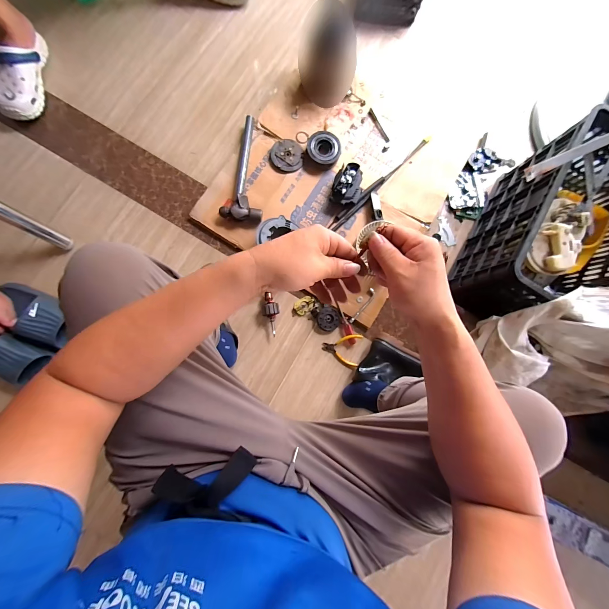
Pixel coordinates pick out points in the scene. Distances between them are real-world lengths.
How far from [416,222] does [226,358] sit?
26.99 inches

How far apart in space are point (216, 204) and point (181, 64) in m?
0.519

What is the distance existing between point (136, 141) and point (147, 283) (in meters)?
0.782

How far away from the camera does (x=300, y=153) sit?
84.6 centimetres

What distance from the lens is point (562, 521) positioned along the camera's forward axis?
71.8 cm

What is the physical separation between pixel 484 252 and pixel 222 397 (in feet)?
2.513

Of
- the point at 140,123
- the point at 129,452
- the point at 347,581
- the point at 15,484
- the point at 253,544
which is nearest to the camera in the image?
the point at 15,484

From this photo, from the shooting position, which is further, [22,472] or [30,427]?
[30,427]

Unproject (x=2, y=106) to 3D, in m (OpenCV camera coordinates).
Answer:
(-0.899, -0.590, 0.807)

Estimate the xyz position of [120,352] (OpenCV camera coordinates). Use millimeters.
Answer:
(-178, 46, 263)

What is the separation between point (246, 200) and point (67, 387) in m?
0.655

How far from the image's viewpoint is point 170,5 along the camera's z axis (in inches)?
36.55

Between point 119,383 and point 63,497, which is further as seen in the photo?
point 119,383

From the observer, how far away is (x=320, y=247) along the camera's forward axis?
0.951 ft

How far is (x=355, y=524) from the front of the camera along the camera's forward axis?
39.4 centimetres

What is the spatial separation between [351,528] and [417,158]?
980mm

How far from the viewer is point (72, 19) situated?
913 millimetres

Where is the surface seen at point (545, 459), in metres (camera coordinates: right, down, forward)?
(0.313, 0.201, 0.352)

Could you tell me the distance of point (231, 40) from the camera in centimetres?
91.6

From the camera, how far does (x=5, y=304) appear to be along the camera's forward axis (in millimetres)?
751

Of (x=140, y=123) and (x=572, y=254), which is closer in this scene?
(x=572, y=254)

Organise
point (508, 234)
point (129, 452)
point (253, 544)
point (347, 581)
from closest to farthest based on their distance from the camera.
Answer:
1. point (347, 581)
2. point (253, 544)
3. point (129, 452)
4. point (508, 234)

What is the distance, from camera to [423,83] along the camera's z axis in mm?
933
